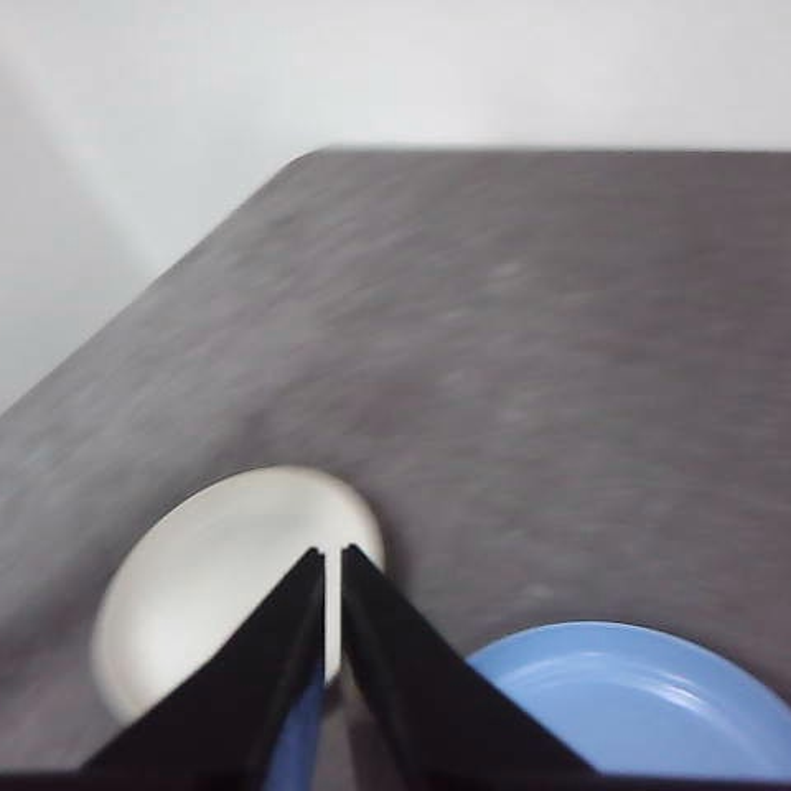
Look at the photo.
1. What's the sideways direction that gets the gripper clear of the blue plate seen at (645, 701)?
Left
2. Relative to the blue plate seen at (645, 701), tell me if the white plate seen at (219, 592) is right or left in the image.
Left
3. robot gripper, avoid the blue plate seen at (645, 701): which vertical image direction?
Up
